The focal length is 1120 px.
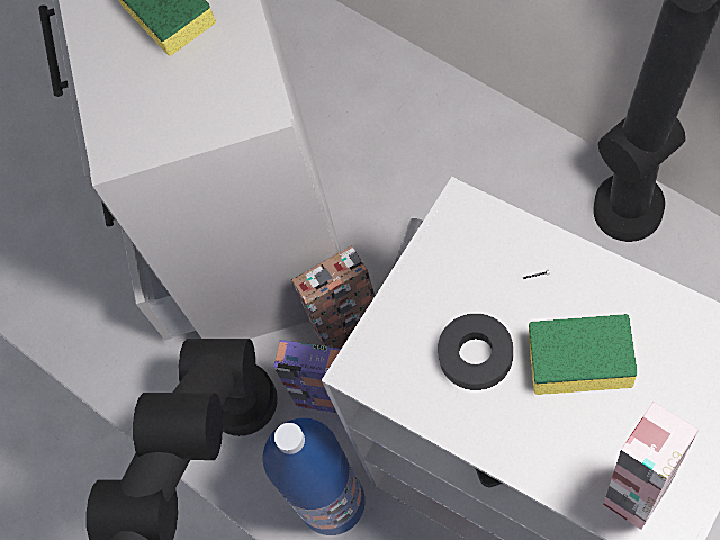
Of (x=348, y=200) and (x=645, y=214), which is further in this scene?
(x=348, y=200)

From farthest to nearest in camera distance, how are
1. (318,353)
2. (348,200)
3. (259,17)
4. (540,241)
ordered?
1. (348,200)
2. (318,353)
3. (259,17)
4. (540,241)

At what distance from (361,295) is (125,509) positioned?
1.365 feet

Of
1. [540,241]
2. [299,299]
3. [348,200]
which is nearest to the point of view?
[540,241]

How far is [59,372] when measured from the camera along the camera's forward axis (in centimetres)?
159.9

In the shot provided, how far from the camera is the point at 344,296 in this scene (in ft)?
4.701

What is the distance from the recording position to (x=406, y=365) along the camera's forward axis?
42.62 inches

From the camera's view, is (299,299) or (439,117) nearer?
(299,299)

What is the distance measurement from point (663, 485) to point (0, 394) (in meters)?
1.769

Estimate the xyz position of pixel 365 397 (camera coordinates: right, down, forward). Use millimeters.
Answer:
(5, 122, 1074)

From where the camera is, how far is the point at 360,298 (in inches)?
57.60

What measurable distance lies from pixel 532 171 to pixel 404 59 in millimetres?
281

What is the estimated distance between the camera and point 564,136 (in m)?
1.652

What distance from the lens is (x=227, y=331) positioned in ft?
5.057

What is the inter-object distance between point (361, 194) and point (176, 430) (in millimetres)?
565

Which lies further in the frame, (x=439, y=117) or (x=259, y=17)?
(x=439, y=117)

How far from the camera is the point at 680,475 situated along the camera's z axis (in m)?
1.007

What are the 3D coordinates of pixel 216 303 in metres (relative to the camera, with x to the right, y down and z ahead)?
(-0.186, 0.043, 1.455)

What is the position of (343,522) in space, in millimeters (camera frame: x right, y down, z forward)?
(-20, 317, 1411)

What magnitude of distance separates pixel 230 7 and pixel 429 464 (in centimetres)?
53.4

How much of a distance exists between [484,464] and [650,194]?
61.0 cm

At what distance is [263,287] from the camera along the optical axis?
4.760 feet

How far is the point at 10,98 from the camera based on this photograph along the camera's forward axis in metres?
1.809
